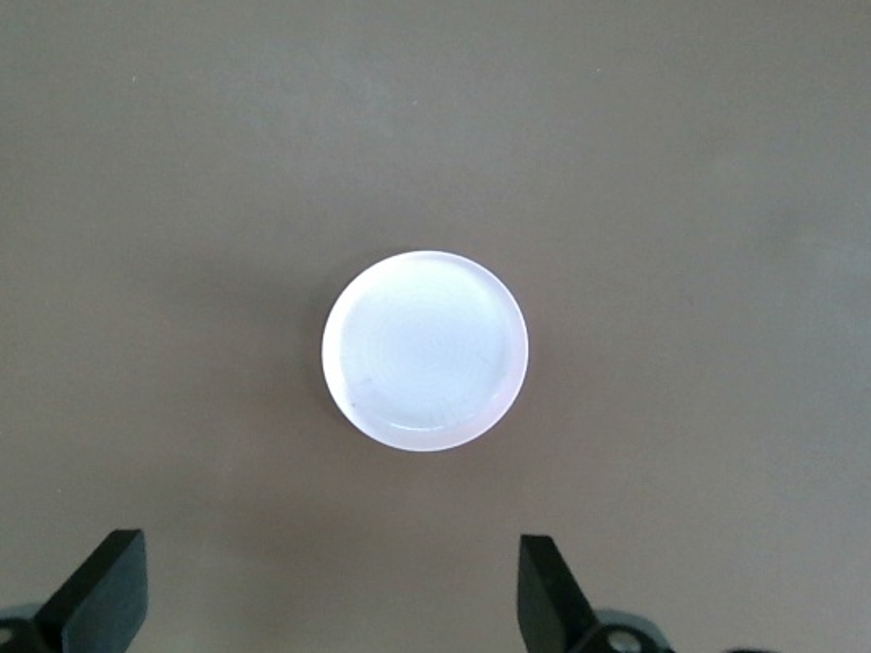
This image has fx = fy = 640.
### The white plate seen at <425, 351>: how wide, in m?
I'd say 0.184 m.

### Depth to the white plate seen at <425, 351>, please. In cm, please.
I'd say 58.5 cm.

